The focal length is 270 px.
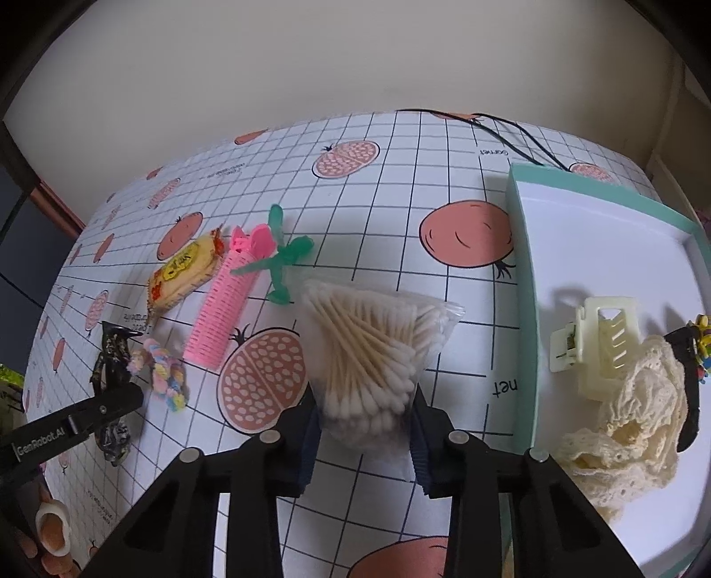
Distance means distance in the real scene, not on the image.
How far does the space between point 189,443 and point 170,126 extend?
597mm

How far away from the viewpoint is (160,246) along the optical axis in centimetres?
25.3

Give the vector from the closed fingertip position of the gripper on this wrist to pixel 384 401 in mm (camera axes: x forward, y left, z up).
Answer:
(-27, -9, 0)

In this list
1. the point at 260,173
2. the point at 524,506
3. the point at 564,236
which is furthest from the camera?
the point at 260,173

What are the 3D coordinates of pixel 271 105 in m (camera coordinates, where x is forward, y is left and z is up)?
(0.341, 0.145, 0.341)

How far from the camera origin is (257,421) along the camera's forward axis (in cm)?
13.8

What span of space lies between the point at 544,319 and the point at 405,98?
14.00 inches

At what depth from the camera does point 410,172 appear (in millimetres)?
206

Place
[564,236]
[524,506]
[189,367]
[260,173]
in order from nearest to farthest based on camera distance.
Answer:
[524,506] < [564,236] < [189,367] < [260,173]

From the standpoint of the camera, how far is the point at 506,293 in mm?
141

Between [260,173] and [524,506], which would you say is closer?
[524,506]

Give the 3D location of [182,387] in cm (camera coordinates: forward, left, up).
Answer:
(15.9, 12.6, -5.5)

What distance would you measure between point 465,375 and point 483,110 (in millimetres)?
370

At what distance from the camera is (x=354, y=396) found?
0.337 feet

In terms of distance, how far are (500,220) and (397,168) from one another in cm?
10.0

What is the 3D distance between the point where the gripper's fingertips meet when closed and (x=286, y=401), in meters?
0.044

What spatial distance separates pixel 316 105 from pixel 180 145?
0.329 metres

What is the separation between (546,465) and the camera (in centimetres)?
5.7

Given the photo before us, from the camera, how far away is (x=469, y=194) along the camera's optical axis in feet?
0.596

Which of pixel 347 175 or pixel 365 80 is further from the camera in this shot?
pixel 365 80

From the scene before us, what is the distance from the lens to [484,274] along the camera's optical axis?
0.490 feet

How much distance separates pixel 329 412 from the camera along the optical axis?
10.3 centimetres

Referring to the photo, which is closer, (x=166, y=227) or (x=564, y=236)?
(x=564, y=236)

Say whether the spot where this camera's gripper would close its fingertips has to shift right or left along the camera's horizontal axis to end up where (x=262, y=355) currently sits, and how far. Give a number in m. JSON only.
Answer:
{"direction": "left", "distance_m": 0.059}

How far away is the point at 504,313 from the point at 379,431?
0.092 meters

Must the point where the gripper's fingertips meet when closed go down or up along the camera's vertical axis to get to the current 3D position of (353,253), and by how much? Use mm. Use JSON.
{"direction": "up", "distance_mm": 74}

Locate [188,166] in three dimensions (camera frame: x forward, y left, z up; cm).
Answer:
(34.6, 28.7, 24.2)
